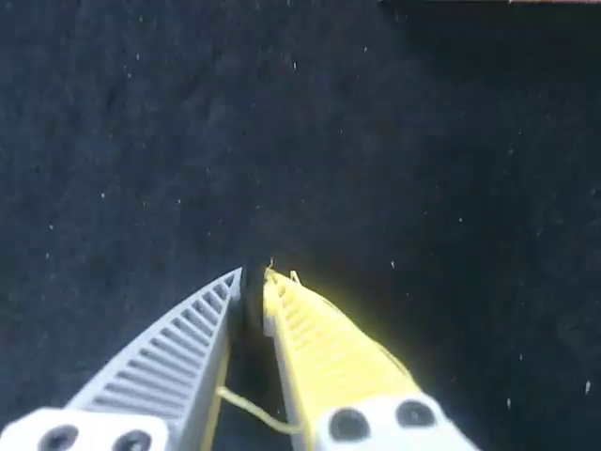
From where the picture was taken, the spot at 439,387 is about 5.3 inches away.
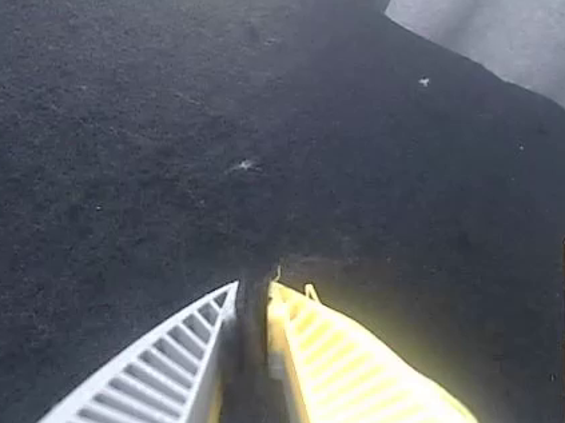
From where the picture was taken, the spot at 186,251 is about 9.6 inches away.
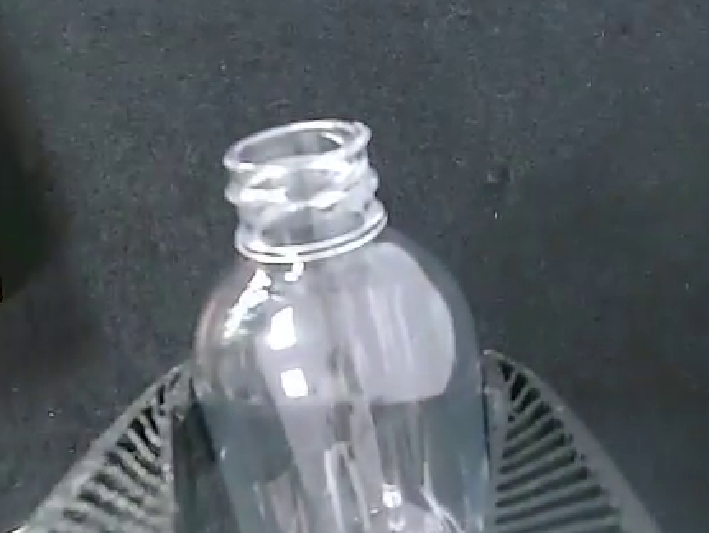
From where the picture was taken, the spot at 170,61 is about 10.6 inches away.
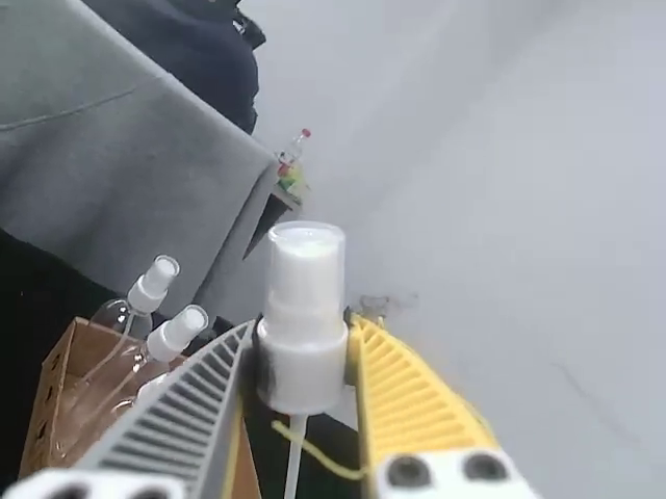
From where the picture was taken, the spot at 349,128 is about 72.9 inches away.
